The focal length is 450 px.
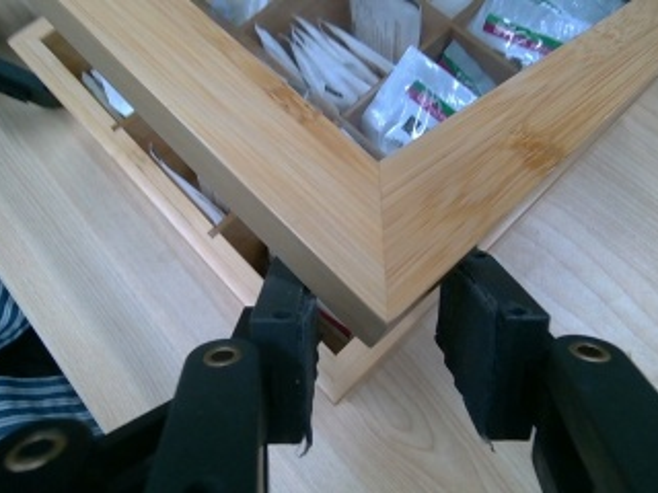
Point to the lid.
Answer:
(360, 196)

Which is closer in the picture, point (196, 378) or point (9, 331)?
point (196, 378)

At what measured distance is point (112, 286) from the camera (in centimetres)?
25.2

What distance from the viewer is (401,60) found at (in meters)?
0.188

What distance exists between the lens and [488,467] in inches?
8.19

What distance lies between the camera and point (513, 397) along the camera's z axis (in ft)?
0.242

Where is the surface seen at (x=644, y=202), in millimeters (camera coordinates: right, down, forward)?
(175, -24, 240)

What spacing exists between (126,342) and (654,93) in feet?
1.103

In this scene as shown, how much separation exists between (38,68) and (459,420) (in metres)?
0.259

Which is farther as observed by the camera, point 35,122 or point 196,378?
point 35,122

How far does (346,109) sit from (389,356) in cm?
12.2

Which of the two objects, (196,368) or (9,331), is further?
(9,331)

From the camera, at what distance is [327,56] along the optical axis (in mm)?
205

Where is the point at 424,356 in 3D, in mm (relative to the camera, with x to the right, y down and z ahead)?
(49, 56, 226)

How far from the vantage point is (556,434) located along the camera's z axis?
67 mm

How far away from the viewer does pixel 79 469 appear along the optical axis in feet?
0.177

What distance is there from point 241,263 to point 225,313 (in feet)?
0.264

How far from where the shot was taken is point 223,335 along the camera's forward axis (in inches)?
9.38
